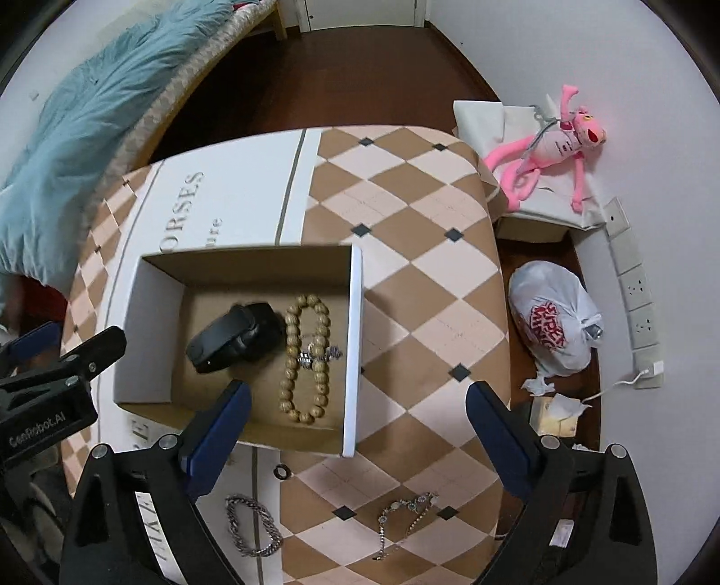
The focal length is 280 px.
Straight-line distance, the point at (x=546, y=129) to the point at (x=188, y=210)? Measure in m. Approximately 0.77 m
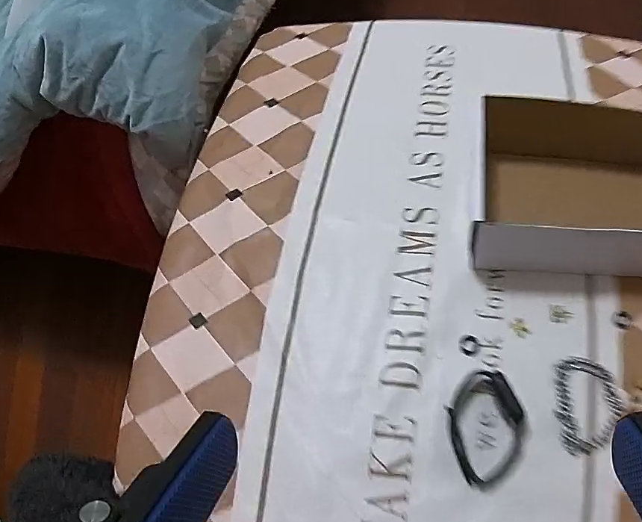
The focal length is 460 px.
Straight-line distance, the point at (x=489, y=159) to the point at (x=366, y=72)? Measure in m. Approximately 0.17 m
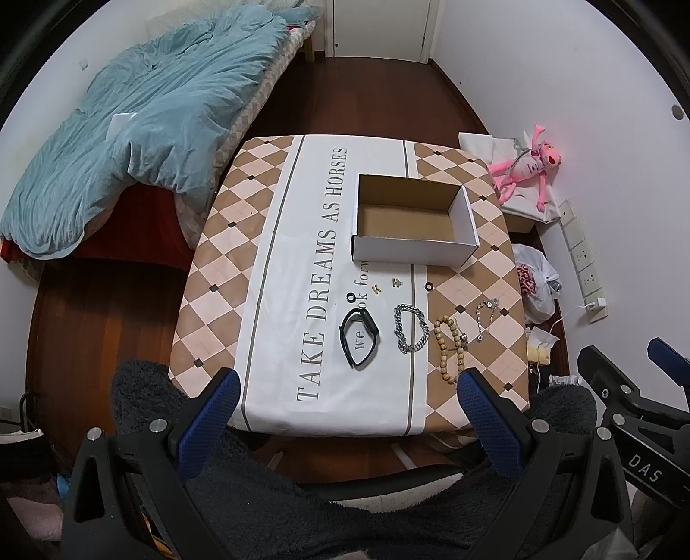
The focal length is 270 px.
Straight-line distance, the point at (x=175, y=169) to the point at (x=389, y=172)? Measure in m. Approximately 0.42 m
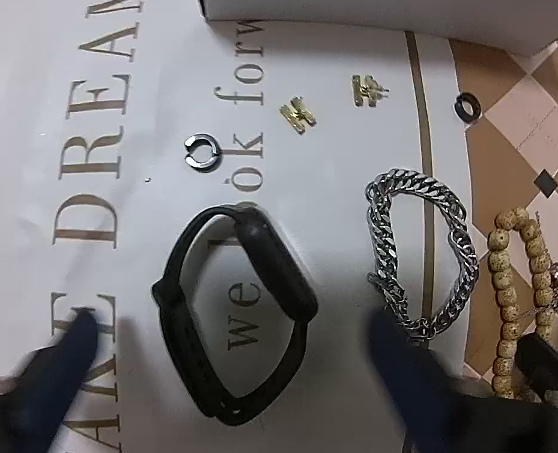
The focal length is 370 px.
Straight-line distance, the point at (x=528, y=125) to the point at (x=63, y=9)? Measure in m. Approximately 0.23 m
